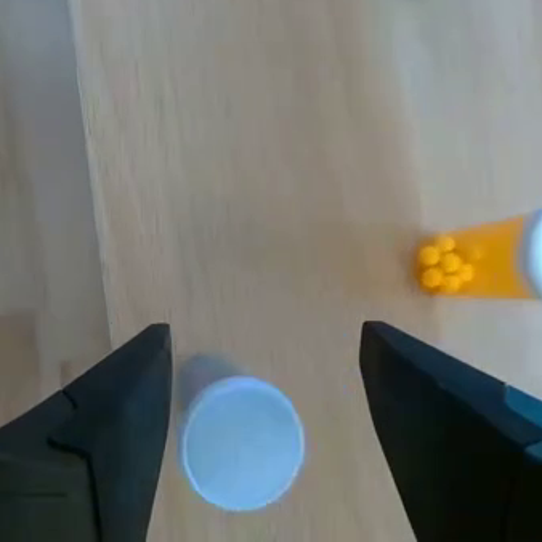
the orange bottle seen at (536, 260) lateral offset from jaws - right by 0.062 meters
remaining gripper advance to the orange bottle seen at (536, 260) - 0.017 meters
